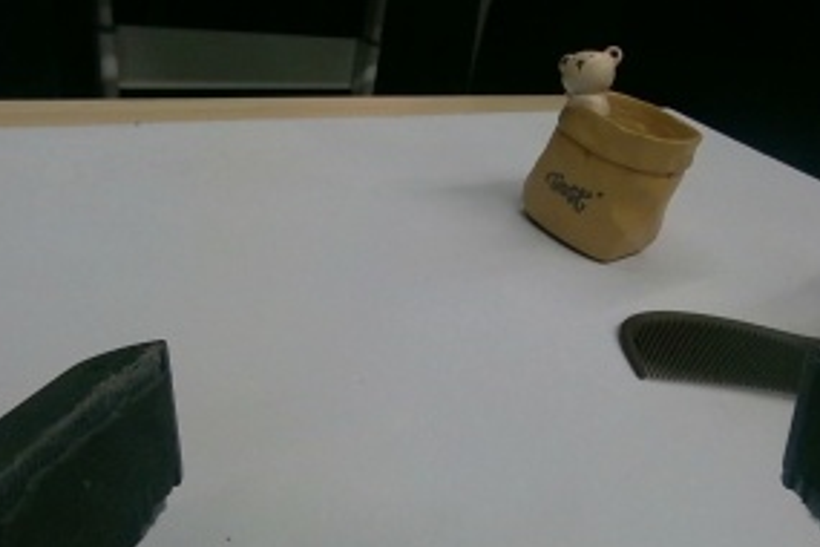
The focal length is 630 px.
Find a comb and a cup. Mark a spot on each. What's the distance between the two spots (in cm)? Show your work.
Comb: at (709, 349), depth ≈ 31.4 cm
Cup: at (605, 179), depth ≈ 33.9 cm
Difference across the image ≈ 10.2 cm
Depth difference = 33.9 - 31.4 = 2.5 cm
Straight-line distance = √(difference across the image² + depth difference²) = √(10.2² + 2.5²) = 10.5 cm
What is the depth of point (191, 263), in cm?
28.1
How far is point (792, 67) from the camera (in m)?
1.12
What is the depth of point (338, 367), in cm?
24.7
